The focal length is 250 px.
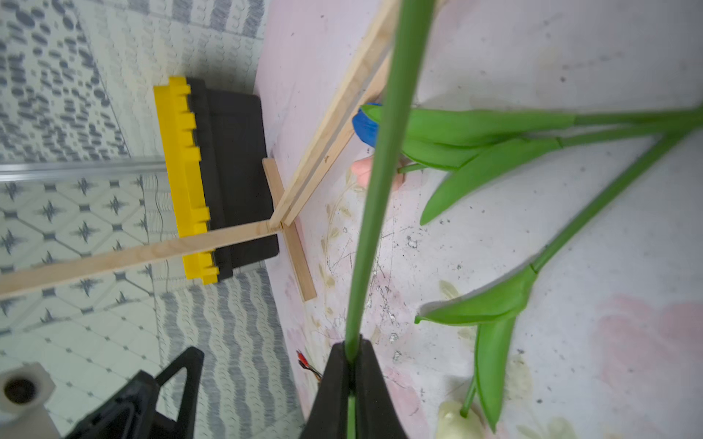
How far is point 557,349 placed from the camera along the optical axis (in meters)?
0.145

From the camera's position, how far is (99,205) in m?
0.602

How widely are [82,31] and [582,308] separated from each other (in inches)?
27.00

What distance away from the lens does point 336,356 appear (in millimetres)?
84

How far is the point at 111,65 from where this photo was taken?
44.5 centimetres

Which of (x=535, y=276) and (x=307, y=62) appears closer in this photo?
(x=535, y=276)

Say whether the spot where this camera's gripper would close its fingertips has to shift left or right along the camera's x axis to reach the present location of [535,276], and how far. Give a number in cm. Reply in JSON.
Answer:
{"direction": "right", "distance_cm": 11.0}

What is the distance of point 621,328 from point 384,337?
0.660 feet

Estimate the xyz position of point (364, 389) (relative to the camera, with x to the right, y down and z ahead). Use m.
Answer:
(0.005, 0.046, 0.070)

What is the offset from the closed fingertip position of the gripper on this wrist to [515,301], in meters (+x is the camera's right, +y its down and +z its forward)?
(0.102, 0.000, 0.056)

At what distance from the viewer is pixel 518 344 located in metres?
0.163

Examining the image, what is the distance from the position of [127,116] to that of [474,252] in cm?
72.2

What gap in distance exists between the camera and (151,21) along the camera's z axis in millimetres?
408

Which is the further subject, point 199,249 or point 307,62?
point 199,249

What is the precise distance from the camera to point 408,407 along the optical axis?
0.867 feet

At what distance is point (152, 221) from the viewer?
64.0 centimetres

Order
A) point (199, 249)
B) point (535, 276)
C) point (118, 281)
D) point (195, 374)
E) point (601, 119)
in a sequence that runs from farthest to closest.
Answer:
point (118, 281), point (199, 249), point (195, 374), point (535, 276), point (601, 119)

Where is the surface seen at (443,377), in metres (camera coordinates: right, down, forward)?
(0.085, 0.136, 0.220)

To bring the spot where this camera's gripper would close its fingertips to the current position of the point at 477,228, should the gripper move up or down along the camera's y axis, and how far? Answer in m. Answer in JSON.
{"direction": "up", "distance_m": 0.042}

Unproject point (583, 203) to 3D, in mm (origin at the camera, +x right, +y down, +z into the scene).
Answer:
(121, -5, 127)

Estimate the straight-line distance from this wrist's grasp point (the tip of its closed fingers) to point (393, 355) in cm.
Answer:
20.8

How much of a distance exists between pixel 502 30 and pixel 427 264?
0.161m

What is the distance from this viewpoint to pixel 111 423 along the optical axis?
152 mm

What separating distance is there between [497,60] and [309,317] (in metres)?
0.442

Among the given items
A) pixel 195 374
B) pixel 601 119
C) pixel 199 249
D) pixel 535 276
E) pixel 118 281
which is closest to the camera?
pixel 601 119

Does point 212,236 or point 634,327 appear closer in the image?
point 634,327

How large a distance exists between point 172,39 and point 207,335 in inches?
23.22
